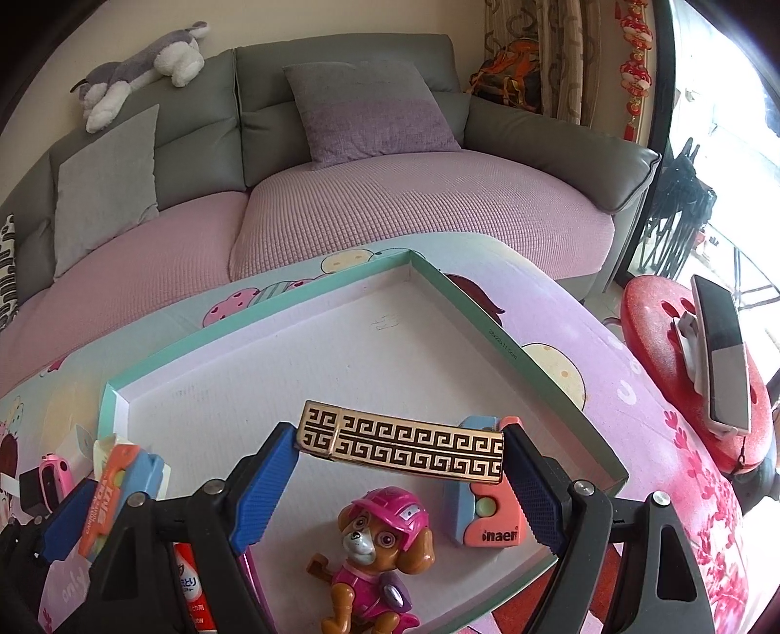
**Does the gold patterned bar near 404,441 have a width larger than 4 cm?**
Nope

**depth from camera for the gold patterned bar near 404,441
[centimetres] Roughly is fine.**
11

